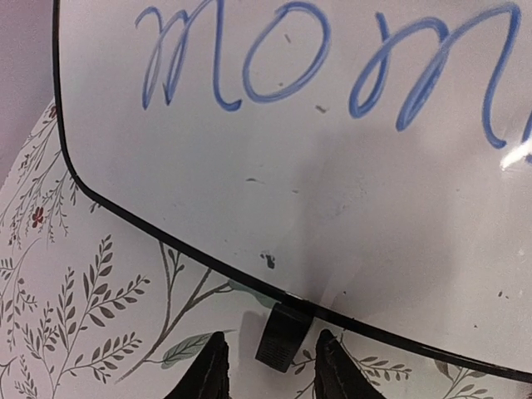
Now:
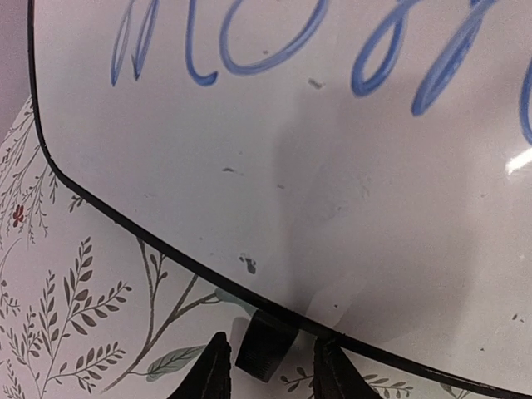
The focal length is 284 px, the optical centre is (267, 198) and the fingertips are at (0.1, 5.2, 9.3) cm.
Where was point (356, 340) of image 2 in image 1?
[362, 323]
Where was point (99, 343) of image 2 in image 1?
[116, 334]
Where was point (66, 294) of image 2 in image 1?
[85, 289]
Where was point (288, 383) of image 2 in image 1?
[294, 366]
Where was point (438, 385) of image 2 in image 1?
[435, 365]
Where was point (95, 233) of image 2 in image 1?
[115, 231]
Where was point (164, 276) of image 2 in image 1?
[181, 268]
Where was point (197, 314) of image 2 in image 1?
[211, 302]
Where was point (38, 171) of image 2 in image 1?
[58, 175]
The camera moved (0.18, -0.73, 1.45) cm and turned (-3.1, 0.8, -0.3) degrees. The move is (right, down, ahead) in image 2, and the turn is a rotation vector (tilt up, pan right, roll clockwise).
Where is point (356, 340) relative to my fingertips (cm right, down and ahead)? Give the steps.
Same point in image 1: (362, 323)
Lens distortion: too large to triangulate
Estimated depth ≈ 7.9 cm
Right of the camera ≈ 2.8 cm
Down from the camera ≈ 4.5 cm
Offset = (right, down, depth) − fingertips = (2.8, 4.5, 7.9) − (0.1, 5.2, 9.3) = (2.7, -0.7, -1.4) cm
Between the fingers? maybe
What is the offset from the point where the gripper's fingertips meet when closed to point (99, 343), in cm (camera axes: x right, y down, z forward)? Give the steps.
Same point in image 1: (116, 334)
Lens distortion: too large to triangulate
Estimated depth ≈ 10.9 cm
Right of the camera ≈ -8.2 cm
Down from the camera ≈ 7.1 cm
Offset = (right, down, depth) − fingertips = (-8.2, 7.1, 10.9) − (0.1, 5.2, 9.3) = (-8.3, 1.9, 1.6) cm
Between the fingers? no
